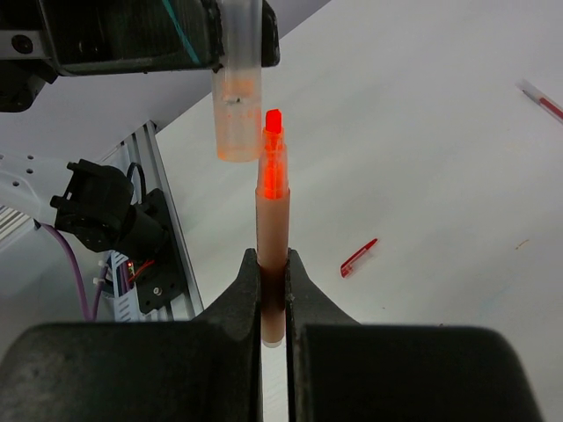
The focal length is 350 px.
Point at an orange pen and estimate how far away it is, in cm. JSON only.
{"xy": [273, 189], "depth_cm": 10.3}
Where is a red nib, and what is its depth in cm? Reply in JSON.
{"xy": [274, 114], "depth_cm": 9.2}
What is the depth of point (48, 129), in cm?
63.3
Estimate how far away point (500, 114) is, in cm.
35.6
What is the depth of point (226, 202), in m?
0.478
